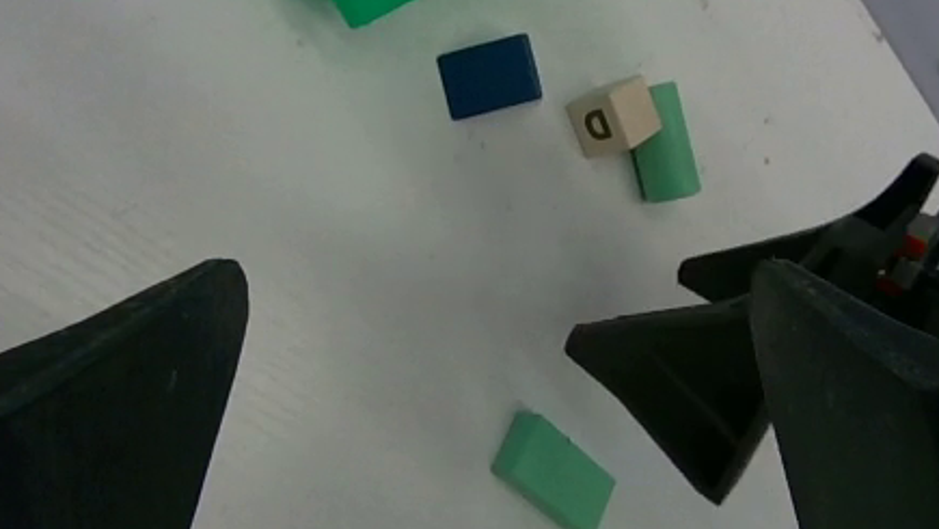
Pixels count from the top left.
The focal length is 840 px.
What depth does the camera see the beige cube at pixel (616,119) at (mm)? 400 mm
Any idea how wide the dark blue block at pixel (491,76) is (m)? 0.040 m
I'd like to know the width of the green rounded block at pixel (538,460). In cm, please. 3.2 cm
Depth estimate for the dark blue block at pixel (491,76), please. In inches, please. 14.3 in
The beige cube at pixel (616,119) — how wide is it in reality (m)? 0.039 m
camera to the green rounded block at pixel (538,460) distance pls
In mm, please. 354 mm
